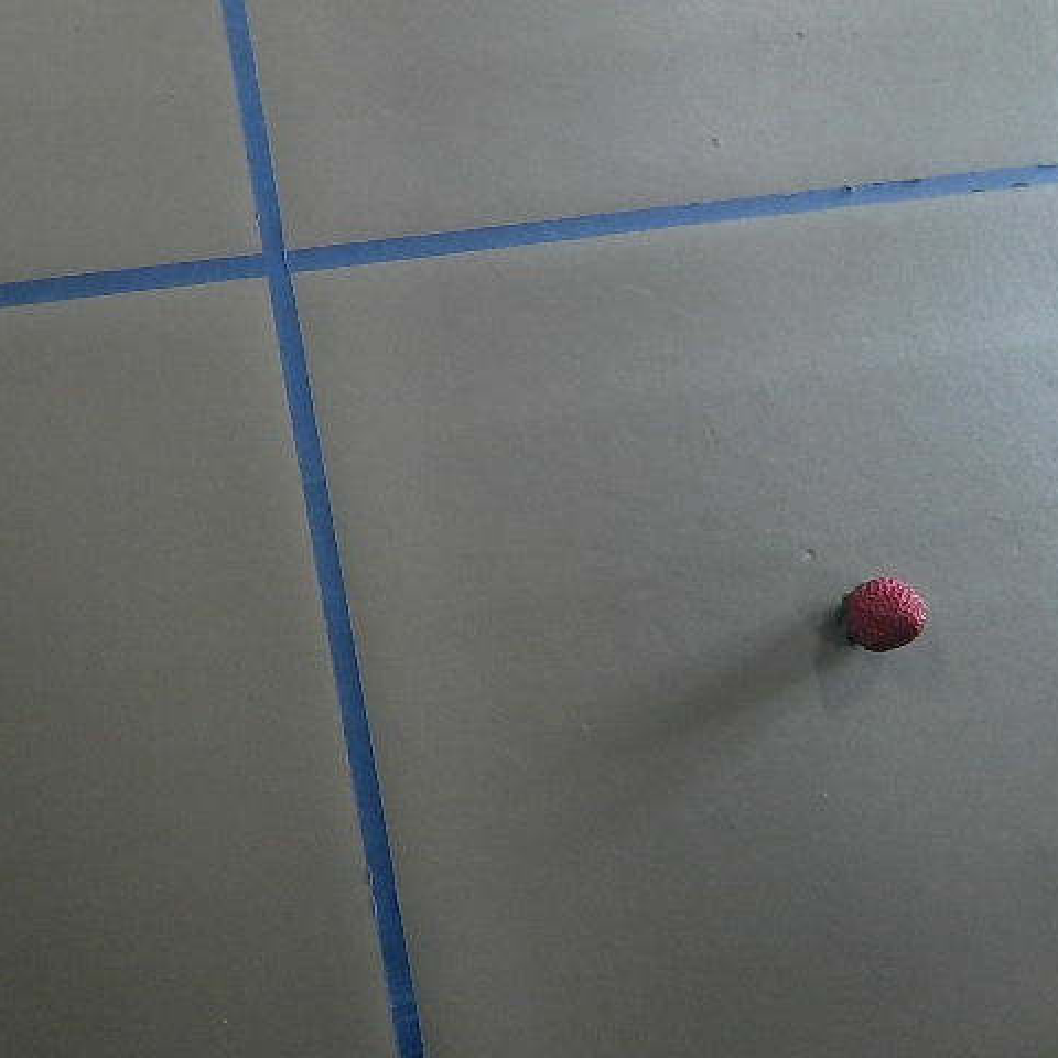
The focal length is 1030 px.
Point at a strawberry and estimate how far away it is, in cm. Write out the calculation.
Pixel: (884, 613)
Opposite edges: (845, 631), (920, 598)
Apparent span = √((920 - 845)² + (631 - 598)²) = 82 px
Actual span ≈ 3.2 cm
Depth = focal length × actual span / apparent span = 1030 × 3.2 / 82 = 40.2 cm
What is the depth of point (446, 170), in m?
0.45
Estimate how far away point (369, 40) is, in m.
0.45
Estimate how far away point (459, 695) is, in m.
0.42
